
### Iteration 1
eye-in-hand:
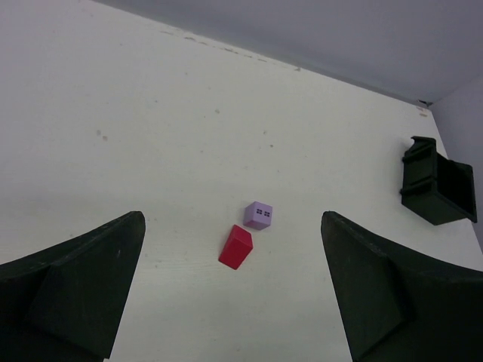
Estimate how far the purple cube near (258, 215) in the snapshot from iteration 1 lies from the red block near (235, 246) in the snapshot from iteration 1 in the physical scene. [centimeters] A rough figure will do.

Straight line: 5 cm.


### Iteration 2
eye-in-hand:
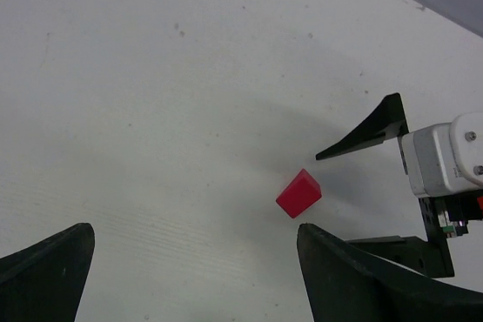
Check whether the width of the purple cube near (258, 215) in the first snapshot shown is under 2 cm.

Nope.

